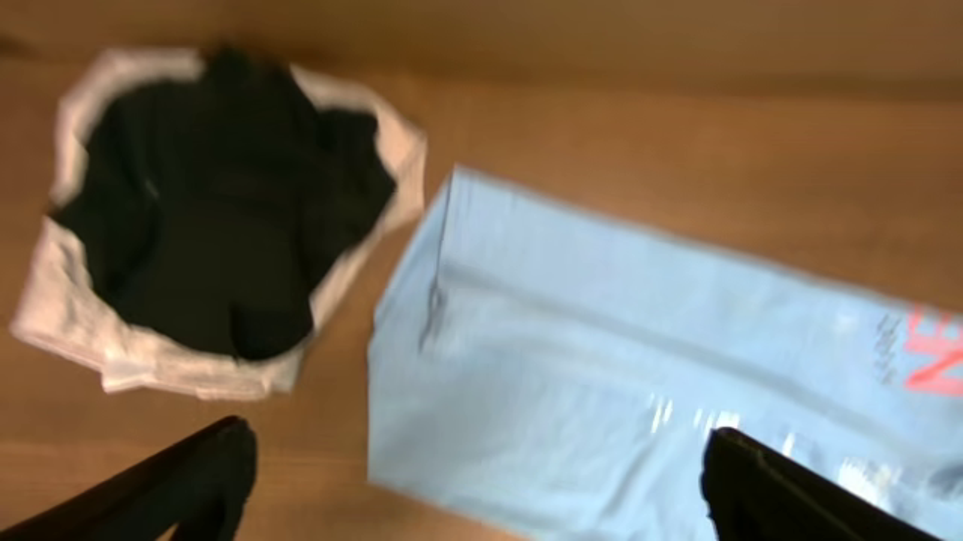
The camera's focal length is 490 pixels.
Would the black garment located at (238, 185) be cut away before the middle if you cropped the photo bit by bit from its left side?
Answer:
Yes
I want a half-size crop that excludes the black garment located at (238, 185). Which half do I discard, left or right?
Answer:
Left
